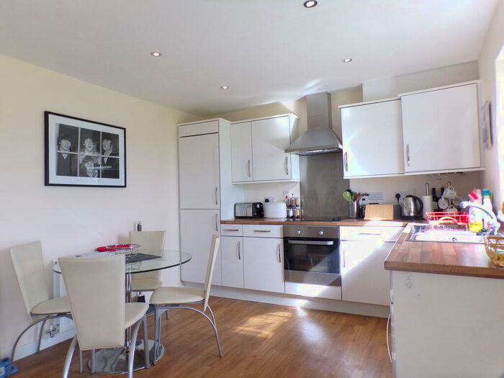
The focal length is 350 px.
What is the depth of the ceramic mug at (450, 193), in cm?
337.7
